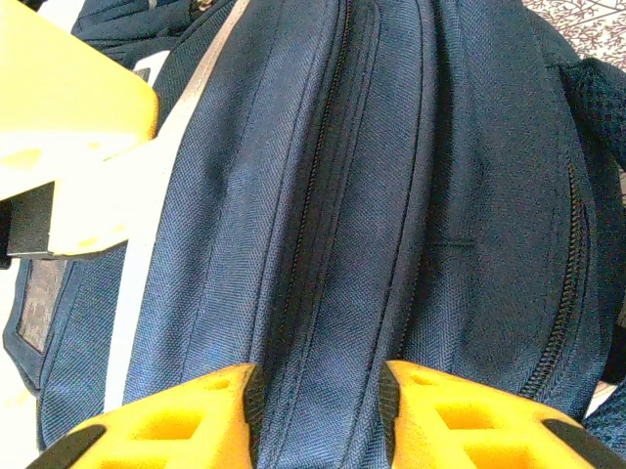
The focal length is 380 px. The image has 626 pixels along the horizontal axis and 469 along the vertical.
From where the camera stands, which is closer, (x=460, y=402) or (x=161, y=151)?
(x=460, y=402)

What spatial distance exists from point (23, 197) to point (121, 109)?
8.1 centimetres

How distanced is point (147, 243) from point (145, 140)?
0.046m

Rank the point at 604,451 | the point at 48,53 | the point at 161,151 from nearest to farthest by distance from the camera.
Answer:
the point at 604,451
the point at 48,53
the point at 161,151

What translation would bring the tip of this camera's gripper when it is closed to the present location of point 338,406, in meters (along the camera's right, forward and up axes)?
(0.005, 0.013, -0.013)

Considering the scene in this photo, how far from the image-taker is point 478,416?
70 mm

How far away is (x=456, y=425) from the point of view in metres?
0.071

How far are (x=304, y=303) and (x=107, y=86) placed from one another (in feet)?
0.248

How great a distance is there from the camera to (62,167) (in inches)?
3.66

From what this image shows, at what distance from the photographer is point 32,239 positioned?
13.7cm

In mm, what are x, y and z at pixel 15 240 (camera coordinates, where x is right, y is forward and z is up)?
(-110, 138, -2)

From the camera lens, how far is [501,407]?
66mm

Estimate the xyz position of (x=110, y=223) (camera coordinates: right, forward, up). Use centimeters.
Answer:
(-7.2, 13.3, 0.4)

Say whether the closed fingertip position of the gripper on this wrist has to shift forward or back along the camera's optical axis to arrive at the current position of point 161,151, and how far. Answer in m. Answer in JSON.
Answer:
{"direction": "forward", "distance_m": 0.039}

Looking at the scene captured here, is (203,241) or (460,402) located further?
(203,241)

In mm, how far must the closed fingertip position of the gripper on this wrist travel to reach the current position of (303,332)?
20

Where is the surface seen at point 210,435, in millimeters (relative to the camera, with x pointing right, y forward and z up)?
(-17, 60, -32)

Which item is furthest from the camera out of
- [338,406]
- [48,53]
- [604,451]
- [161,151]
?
[161,151]

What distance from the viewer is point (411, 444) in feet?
0.216

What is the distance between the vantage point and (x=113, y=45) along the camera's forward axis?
0.286 metres

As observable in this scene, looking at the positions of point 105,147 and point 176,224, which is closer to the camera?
point 105,147

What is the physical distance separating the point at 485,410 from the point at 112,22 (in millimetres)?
343

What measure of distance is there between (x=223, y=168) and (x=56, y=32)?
0.181 feet

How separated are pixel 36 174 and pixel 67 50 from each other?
0.030 meters

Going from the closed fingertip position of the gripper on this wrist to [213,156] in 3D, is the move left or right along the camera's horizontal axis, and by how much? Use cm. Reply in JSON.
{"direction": "left", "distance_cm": 3.5}

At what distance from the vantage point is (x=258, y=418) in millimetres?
87

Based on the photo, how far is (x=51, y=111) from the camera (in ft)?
0.262
